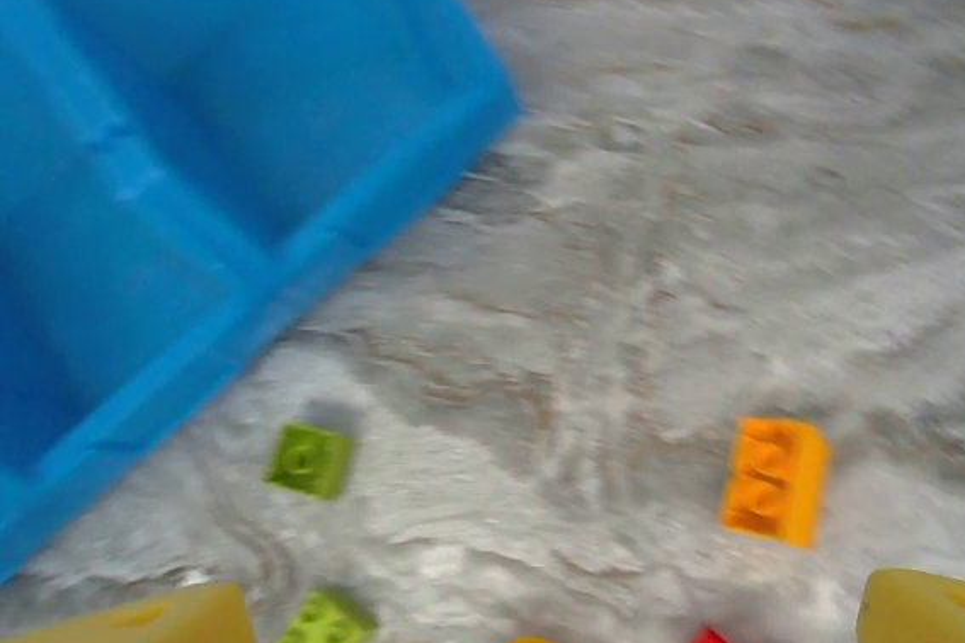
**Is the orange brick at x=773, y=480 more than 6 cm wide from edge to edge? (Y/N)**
N

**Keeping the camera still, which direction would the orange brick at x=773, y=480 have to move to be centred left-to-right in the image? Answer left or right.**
left

